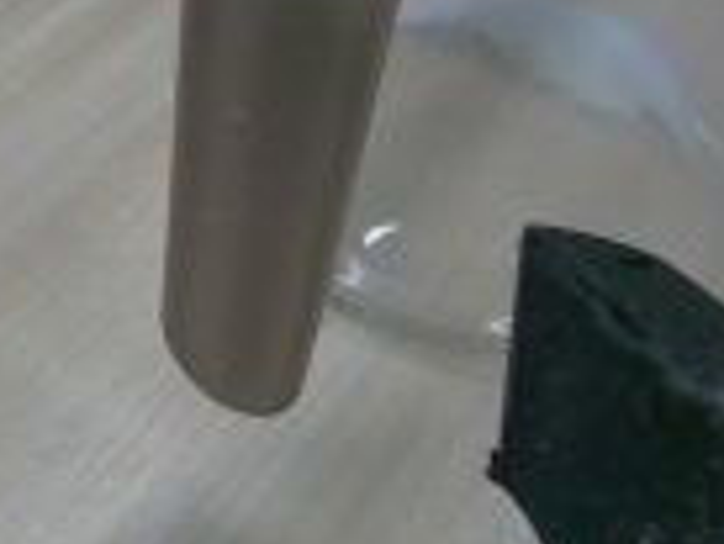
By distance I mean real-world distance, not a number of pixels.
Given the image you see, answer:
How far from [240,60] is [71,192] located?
0.084 m

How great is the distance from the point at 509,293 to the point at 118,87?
70 millimetres

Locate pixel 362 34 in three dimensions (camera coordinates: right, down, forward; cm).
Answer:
(0.0, -1.8, 8.9)

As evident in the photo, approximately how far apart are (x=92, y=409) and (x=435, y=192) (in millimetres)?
62

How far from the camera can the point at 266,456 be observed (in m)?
0.148

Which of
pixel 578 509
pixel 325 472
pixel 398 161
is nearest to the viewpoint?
pixel 578 509

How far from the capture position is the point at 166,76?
18.7 centimetres

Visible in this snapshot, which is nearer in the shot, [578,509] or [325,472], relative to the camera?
[578,509]

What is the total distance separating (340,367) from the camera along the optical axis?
0.158 m

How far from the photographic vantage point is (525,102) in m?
0.185

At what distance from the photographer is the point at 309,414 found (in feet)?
0.500

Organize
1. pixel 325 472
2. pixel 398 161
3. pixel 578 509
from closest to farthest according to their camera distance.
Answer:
pixel 578 509 < pixel 325 472 < pixel 398 161

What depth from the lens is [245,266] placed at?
0.108 m

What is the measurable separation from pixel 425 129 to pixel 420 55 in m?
0.016

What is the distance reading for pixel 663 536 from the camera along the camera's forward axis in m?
0.085

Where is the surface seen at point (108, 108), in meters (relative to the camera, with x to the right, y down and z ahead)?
(-0.041, -0.026, 0.181)

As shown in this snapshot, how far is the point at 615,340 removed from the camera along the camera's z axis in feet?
0.291

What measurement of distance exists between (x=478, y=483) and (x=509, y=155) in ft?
0.186

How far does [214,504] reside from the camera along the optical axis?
0.468ft

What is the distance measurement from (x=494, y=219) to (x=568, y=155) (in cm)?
1.7

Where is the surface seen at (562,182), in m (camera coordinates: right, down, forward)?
(0.029, -0.014, 0.182)

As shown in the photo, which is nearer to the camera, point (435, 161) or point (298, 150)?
point (298, 150)
